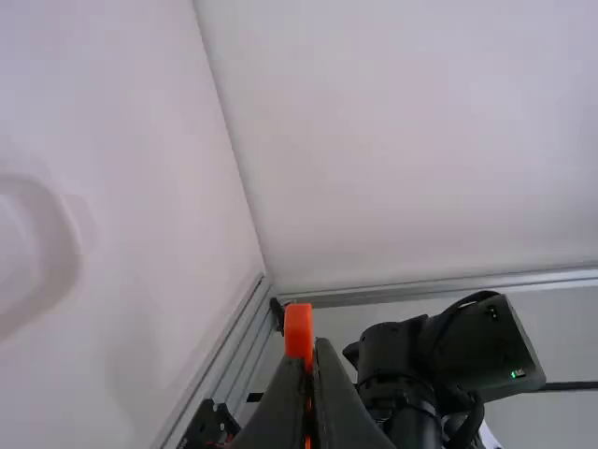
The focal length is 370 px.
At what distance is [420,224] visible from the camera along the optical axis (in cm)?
88.1

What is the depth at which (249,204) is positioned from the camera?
93.9 cm

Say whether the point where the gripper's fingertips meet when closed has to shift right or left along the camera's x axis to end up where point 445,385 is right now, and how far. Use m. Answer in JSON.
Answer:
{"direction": "right", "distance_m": 0.095}

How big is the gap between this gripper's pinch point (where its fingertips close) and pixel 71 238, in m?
0.377

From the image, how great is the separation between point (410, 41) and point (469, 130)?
0.737 feet

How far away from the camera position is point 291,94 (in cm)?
82.5

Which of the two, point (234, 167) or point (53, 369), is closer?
point (53, 369)

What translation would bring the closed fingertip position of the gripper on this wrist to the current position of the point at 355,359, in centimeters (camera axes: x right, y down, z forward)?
(3.7, 6.7, 18.7)

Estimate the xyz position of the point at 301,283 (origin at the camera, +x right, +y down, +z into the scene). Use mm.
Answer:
(-16, 151, 993)

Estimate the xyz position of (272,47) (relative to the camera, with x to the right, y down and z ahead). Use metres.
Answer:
(-0.076, -0.396, 0.796)

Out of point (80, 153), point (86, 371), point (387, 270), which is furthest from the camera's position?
point (387, 270)

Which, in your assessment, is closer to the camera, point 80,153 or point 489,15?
point 80,153

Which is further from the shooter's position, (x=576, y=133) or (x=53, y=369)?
(x=576, y=133)

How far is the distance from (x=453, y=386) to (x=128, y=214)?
46.0cm

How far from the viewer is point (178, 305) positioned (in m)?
0.598

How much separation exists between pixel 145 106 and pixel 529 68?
28.80 inches

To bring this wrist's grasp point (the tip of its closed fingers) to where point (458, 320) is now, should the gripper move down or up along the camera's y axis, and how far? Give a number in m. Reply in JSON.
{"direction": "down", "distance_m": 0.029}

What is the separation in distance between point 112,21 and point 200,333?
51.7 cm

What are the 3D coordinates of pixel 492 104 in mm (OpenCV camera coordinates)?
(390, -260, 759)

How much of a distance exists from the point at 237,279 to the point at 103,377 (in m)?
0.406

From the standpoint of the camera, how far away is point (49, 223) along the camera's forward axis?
37.2cm

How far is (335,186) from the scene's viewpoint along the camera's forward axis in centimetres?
88.4

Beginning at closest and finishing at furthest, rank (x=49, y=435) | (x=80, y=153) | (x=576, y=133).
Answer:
(x=49, y=435), (x=80, y=153), (x=576, y=133)

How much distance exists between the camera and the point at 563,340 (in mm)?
771

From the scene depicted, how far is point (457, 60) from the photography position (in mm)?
741

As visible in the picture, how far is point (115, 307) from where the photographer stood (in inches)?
18.42

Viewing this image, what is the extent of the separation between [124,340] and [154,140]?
0.315 m
